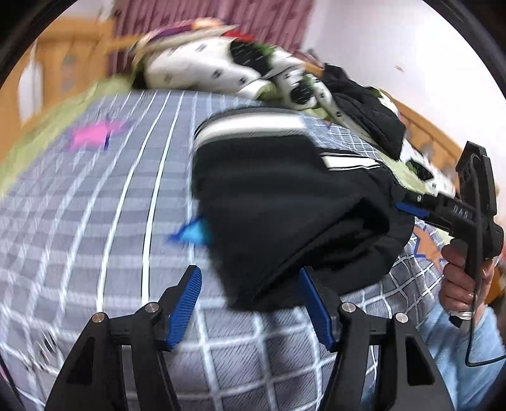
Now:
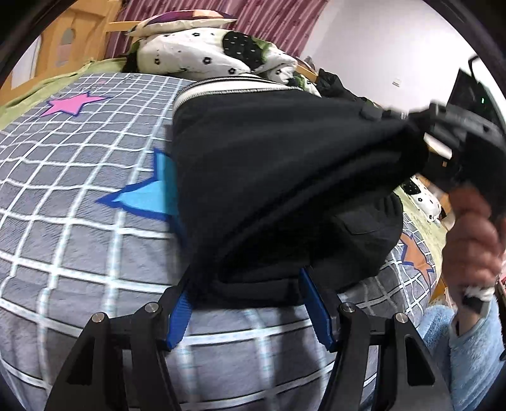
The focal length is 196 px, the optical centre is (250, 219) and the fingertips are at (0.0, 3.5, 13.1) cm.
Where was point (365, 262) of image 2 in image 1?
[380, 262]
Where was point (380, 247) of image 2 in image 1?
[393, 247]
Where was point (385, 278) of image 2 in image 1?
[398, 272]
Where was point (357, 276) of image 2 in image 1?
[374, 274]
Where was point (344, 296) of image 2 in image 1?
[364, 291]
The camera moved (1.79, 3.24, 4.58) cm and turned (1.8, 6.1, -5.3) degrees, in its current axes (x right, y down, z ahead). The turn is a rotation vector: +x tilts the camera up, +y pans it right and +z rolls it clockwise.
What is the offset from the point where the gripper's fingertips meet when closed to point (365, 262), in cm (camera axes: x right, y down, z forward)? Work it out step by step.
Same point in image 1: (380, 262)
Lens distortion: too large to triangulate
Estimated depth ≈ 16.6 cm
Right of the camera ≈ 11.4 cm
Down from the camera ≈ 4.2 cm
From the fingertips = (right, down, depth) - fingertips = (11.4, 4.2, 16.6) - (0.0, 3.5, 13.1) = (11.4, 0.7, 3.5) cm
Between the fingers? no
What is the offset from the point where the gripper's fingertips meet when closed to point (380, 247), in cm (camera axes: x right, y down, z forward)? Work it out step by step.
Same point in image 1: (393, 247)
Lens distortion: too large to triangulate
Estimated depth ≈ 19.2 cm
Right of the camera ≈ 15.4 cm
Down from the camera ≈ 3.3 cm
From the fingertips = (right, down, depth) - fingertips = (15.4, 3.3, 19.2) - (0.0, 3.5, 13.1) = (15.4, -0.2, 6.1) cm
Between the fingers? no
